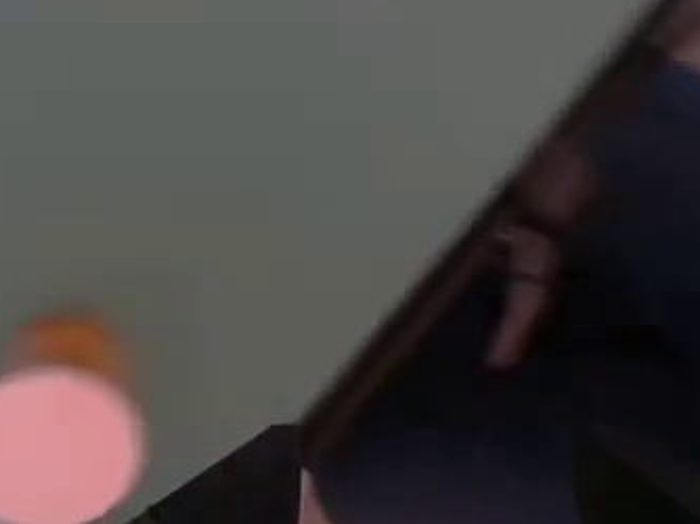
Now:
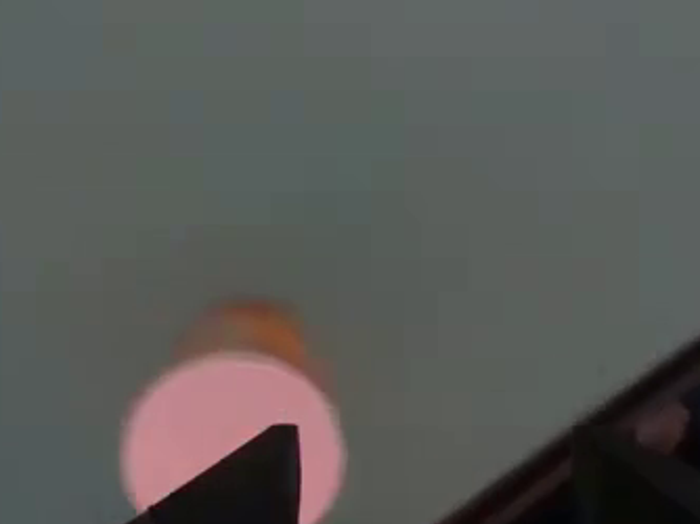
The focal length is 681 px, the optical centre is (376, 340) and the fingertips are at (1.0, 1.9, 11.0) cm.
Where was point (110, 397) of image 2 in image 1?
out of view
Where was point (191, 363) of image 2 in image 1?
[5, 381]
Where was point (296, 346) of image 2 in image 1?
[105, 349]
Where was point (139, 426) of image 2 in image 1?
out of view
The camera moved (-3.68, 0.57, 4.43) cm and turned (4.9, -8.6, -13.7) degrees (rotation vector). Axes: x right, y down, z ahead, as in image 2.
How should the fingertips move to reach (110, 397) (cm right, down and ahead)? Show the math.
Same point in image 1: out of view, so can't triangulate
Depth ≈ 21.2 cm
Right of the camera = (x - centre x) × depth / focal length = (110 - 376) × 21.2 / 681 = -8.3 cm
Down from the camera = (y - centre y) × depth / focal length = (397 - 340) × 21.2 / 681 = 1.8 cm
Offset = (right, down, depth) - fingertips = (-8.3, 1.8, 21.2) - (1.0, 1.9, 11.0) = (-9.3, -0.1, 10.2) cm
Would closing now pinch that exact spot? no
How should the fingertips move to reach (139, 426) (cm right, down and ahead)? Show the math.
Same point in image 1: out of view, so can't triangulate
Depth ≈ 15.6 cm
Right of the camera = (x - centre x) × depth / focal length = (139 - 376) × 15.6 / 681 = -5.4 cm
Down from the camera = (y - centre y) × depth / focal length = (426 - 340) × 15.6 / 681 = 2.0 cm
Offset = (right, down, depth) - fingertips = (-5.4, 2.0, 15.6) - (1.0, 1.9, 11.0) = (-6.4, 0.1, 4.6) cm
Would closing now pinch that exact spot? no
